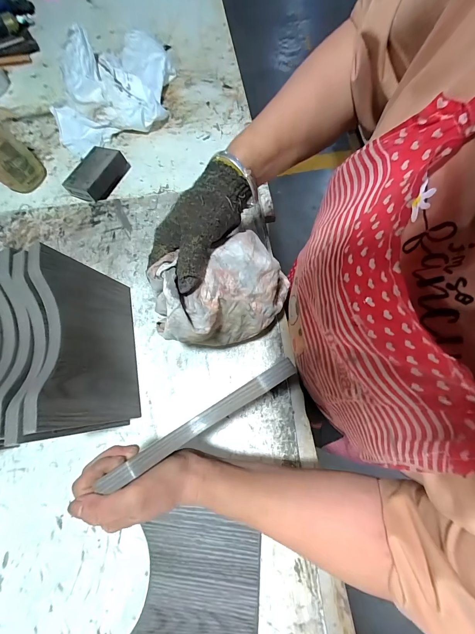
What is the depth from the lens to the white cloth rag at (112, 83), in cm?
55.7
